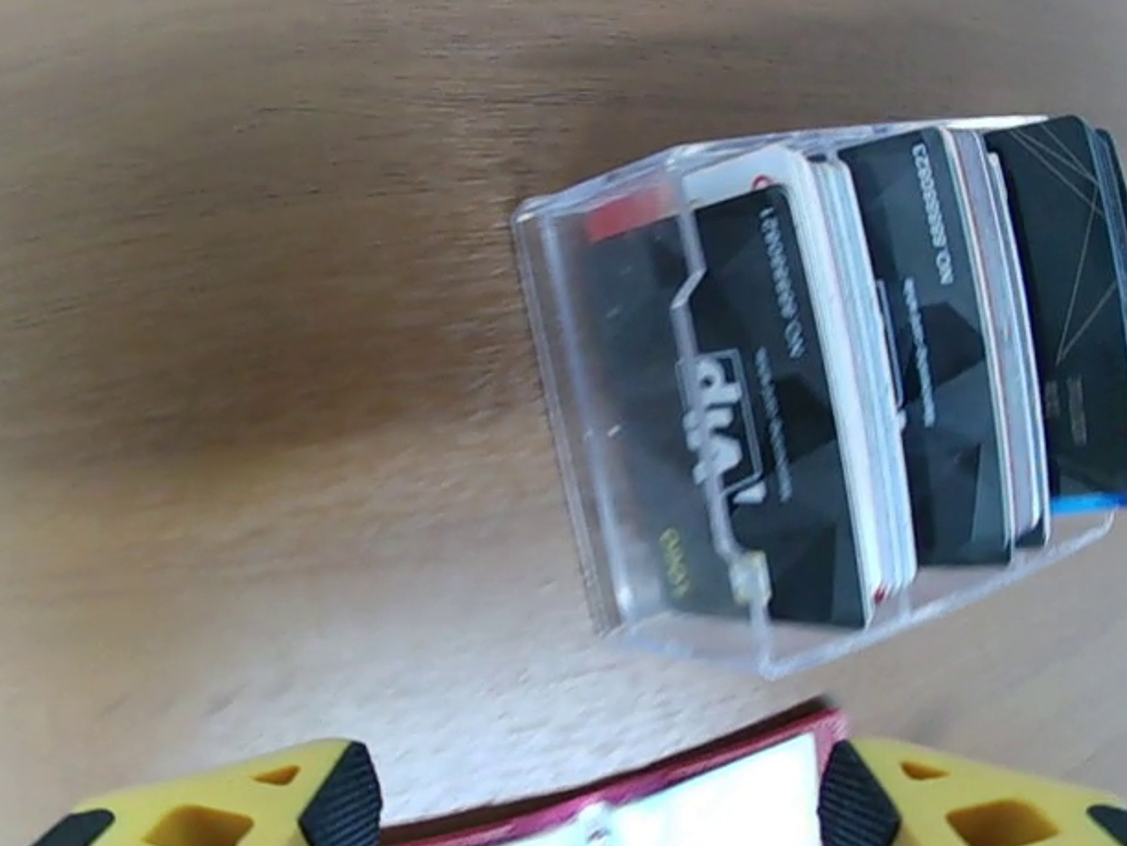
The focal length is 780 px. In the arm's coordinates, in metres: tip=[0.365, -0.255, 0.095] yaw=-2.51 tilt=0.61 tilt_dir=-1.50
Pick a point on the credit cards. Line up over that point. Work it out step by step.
Credit cards: at (940, 359)
Spot straight below the gripper: (495, 610)
Error right in the picture ≈ 0.075 m
Error up in the picture ≈ 0.054 m
Picture right, in the arm's axes = (cos(yaw), sin(yaw)) = (cos(-2.51), sin(-2.51)) = (-0.807, -0.590)
Picture up, in the arm's axes = (-sin(yaw), cos(yaw)) = (0.590, -0.807)
Move = error right × picture right + error up × picture up = 0.075 × (-0.807, -0.590) + 0.054 × (0.590, -0.807) = (-0.029, -0.088) m
Goal = tip + move = (0.365, -0.255) + (-0.029, -0.088) = (0.336, -0.343) m
Length of the move = √((-0.029)² + (-0.088)²) = 0.093 m
Lined up to begin with (within 0.02 m)? 0.093 ≥ 0.02, so no
